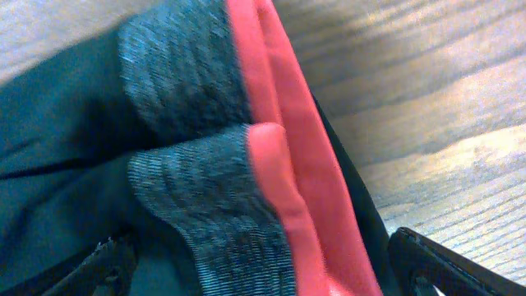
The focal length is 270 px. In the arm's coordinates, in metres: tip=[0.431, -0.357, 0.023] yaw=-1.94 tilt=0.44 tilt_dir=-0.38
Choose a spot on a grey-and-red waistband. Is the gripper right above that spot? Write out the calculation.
Grey-and-red waistband: pixel (205, 189)
Spot straight below the gripper: (263, 242)
Error right in the picture ≈ -0.018 m
Error up in the picture ≈ 0.021 m
Picture right, in the arm's axes = (cos(yaw), sin(yaw)) = (cos(-1.94), sin(-1.94)) = (-0.361, -0.933)
Picture up, in the arm's axes = (-sin(yaw), cos(yaw)) = (0.933, -0.361)
Move = error right × picture right + error up × picture up = -0.018 × (-0.361, -0.933) + 0.021 × (0.933, -0.361) = (0.026, 0.009) m
Target = tip + move = (0.431, -0.357) + (0.026, 0.009) = (0.457, -0.348) m
Distance to move = √(0.026² + 0.009²) = 0.028 m
Lined up (within 0.02 m)? 0.028 ≥ 0.02, so no
